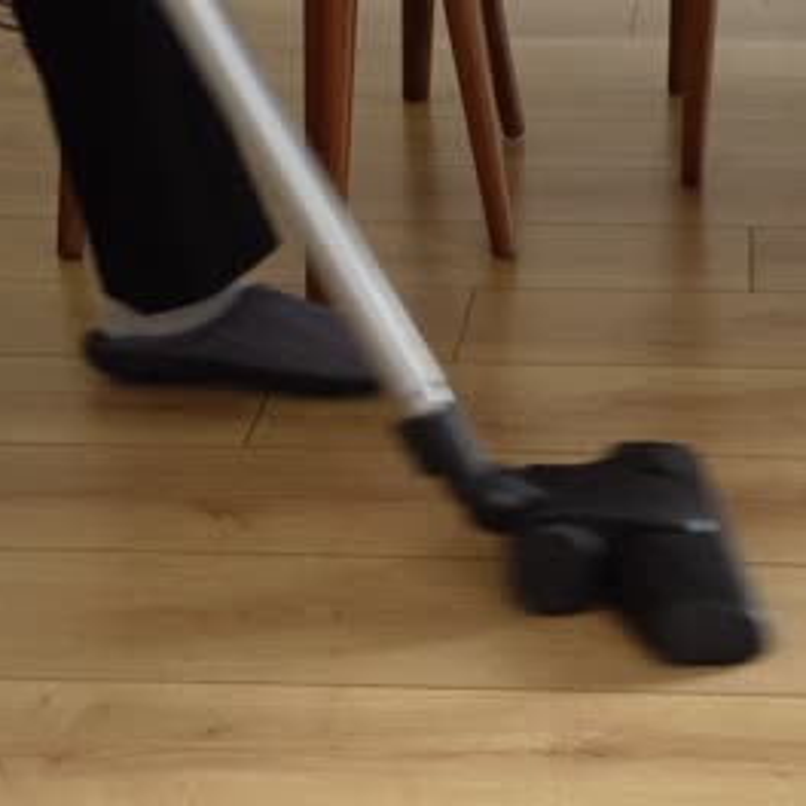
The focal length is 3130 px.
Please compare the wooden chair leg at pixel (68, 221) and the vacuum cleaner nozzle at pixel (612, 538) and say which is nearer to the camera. The vacuum cleaner nozzle.
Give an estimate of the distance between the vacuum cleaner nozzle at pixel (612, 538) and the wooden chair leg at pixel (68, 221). 94.7 cm.
